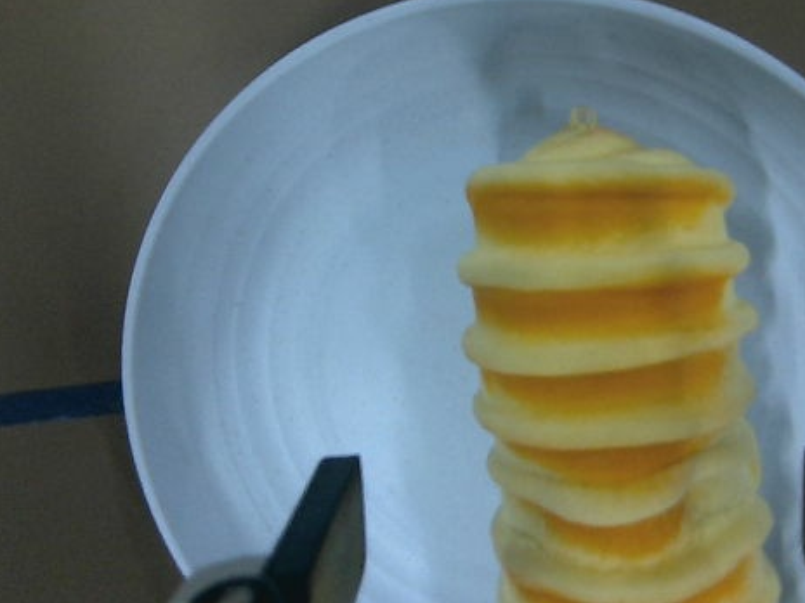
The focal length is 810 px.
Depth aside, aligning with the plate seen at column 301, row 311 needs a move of 0.07 m to the left and 0.02 m up.
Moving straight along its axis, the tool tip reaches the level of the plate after 0.06 m.
